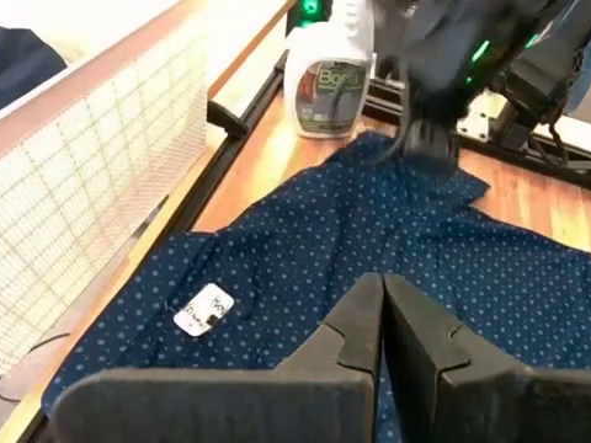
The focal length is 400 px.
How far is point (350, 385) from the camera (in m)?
0.035
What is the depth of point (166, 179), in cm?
43.5
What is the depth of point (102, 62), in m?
0.277
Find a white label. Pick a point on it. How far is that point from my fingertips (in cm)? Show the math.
Where the fingertips would meet: pixel (386, 294), depth ≈ 11.0 cm
White label: pixel (205, 311), depth ≈ 38.2 cm
Forward = object depth − fingertip depth = 38.2 − 11.0 = 27.2 cm
Right of the fingertips ≈ -14.9 cm
Down from the fingertips ≈ 6.5 cm
Distance = √(forward² + right² + down²) = √(27.2² + (-14.9)² + 6.5²) = 31.7 cm
